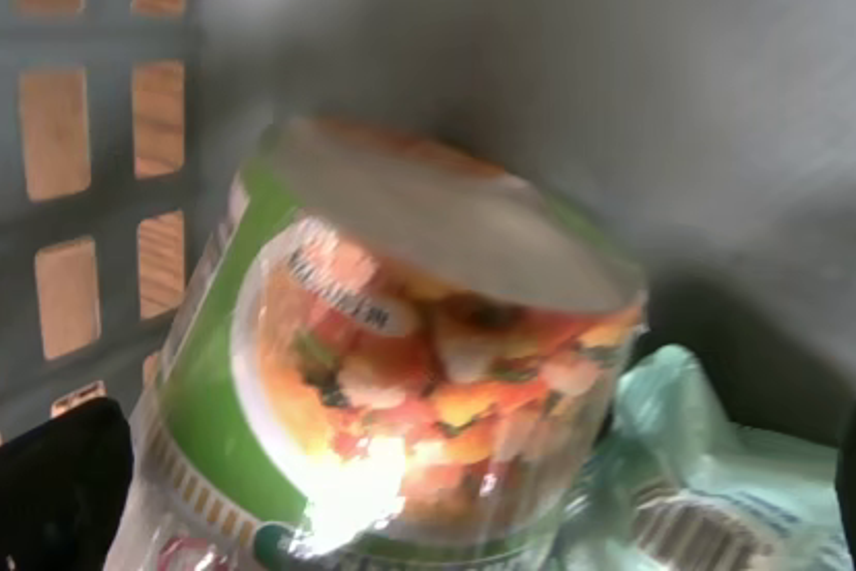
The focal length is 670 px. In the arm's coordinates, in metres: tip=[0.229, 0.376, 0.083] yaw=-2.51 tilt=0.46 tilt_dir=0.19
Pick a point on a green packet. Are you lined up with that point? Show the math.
Green packet: at (704, 491)
Going straight down, the gripper lands at: (466, 438)
Offset right in the image ≈ 0.031 m
Offset up in the image ≈ -0.022 m
Image right, in the arm's axes = (cos(yaw), sin(yaw)) = (cos(-2.51), sin(-2.51)) = (-0.807, -0.590)
Image up, in the arm's axes = (-sin(yaw), cos(yaw)) = (0.590, -0.807)
Move = offset right × image right + offset up × image up = 0.031 × (-0.807, -0.590) + (-0.022) × (0.590, -0.807) = (-0.038, -0.001) m
New position = tip + move = (0.229, 0.376) + (-0.038, -0.001) = (0.191, 0.375) m
Distance to move = √((-0.038)² + (-0.001)²) = 0.038 m
Lined up (within 0.02 m)? 0.038 ≥ 0.02, so no
